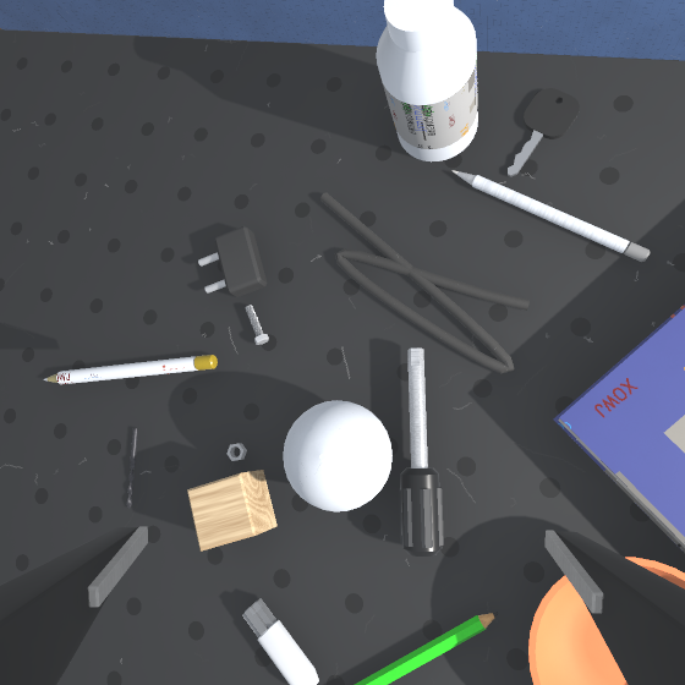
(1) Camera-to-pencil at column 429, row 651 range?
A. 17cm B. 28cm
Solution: B
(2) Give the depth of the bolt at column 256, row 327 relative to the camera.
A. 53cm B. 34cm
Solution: B
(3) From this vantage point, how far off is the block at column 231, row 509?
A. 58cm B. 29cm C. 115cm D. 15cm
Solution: B
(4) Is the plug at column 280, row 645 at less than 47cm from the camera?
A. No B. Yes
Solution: B
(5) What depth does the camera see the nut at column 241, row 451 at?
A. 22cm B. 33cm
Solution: B
